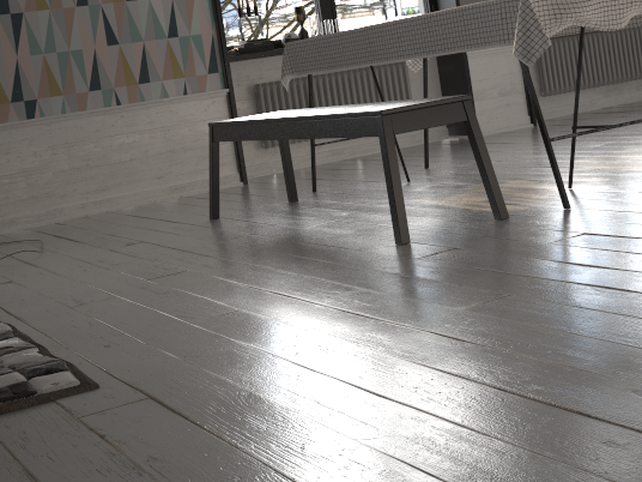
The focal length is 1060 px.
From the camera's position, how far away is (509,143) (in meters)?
6.56

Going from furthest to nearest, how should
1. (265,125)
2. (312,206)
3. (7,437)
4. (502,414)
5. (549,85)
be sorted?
1. (549,85)
2. (312,206)
3. (265,125)
4. (7,437)
5. (502,414)

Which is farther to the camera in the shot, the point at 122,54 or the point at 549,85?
the point at 549,85

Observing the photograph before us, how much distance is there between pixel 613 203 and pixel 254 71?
3487mm

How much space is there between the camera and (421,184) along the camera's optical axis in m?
5.20

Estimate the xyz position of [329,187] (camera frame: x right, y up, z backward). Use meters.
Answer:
(0.05, 0.28, -5.63)

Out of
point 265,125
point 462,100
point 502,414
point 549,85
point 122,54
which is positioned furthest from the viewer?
point 549,85

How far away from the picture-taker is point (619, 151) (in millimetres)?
5286

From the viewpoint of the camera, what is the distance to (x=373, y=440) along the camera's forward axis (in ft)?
6.02

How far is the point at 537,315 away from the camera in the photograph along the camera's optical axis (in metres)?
2.46

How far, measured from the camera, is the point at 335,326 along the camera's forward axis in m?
2.65

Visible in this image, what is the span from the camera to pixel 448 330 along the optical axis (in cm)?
244

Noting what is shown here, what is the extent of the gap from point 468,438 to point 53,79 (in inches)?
183

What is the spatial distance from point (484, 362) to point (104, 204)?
426 cm

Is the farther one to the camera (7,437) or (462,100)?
(462,100)

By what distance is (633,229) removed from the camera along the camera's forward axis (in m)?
3.27

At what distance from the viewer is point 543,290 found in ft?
8.81

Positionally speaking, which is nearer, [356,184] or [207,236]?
[207,236]

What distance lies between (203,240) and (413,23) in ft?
4.10

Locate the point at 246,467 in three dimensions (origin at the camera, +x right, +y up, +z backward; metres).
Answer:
(-0.12, -0.37, -1.79)

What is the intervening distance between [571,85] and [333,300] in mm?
5533

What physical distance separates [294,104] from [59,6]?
5.61ft

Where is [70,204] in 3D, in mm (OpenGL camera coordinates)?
(-1425, 207, -6010)
